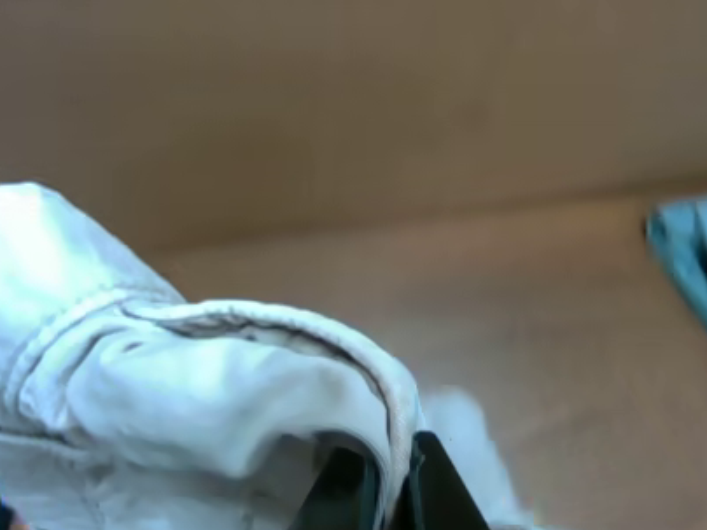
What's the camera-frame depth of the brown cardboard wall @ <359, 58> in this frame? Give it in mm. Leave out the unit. 427
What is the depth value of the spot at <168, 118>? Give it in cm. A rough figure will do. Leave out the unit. 45
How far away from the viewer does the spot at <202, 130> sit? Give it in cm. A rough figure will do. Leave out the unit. 47
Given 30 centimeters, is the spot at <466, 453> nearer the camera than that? nope
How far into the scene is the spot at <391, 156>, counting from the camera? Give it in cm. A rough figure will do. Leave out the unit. 55
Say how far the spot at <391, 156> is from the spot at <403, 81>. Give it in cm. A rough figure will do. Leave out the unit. 10
